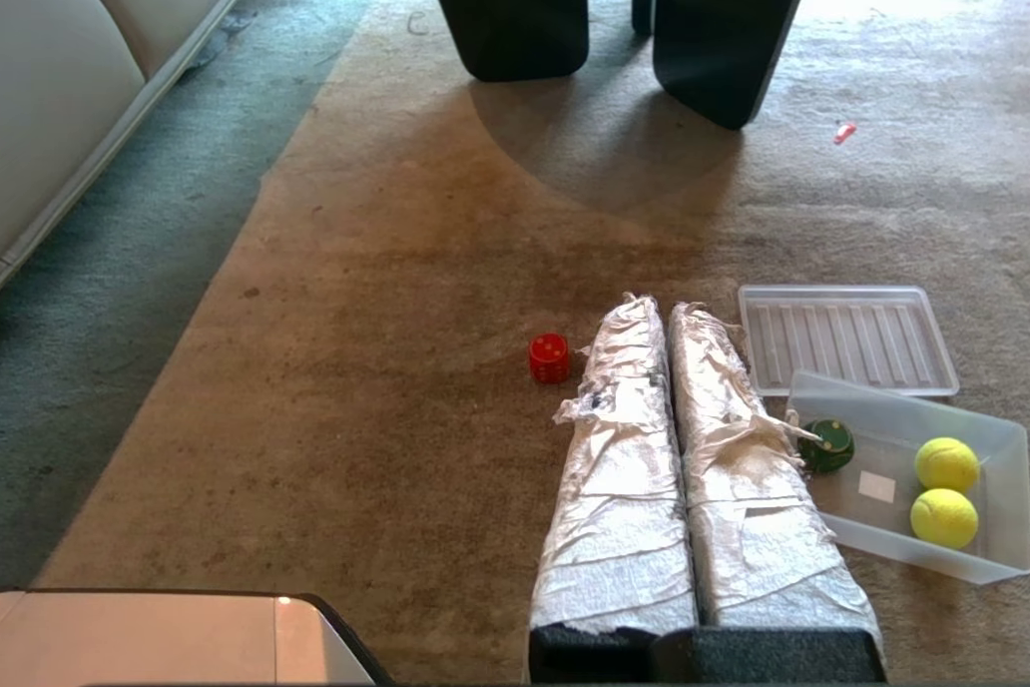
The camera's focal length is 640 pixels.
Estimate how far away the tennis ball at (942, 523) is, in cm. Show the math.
Actual span: about 5.9 cm
Endpoints: (937, 543), (953, 490)
Span in pixels = sqrt((953 - 937)^2 + (543 - 490)^2) = 55 px
Depth = focal length * actual span / span in pixels = 640 * 5.9 / 55 = 68.7 cm
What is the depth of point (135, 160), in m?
1.116
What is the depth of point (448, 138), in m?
1.147
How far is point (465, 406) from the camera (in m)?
0.825
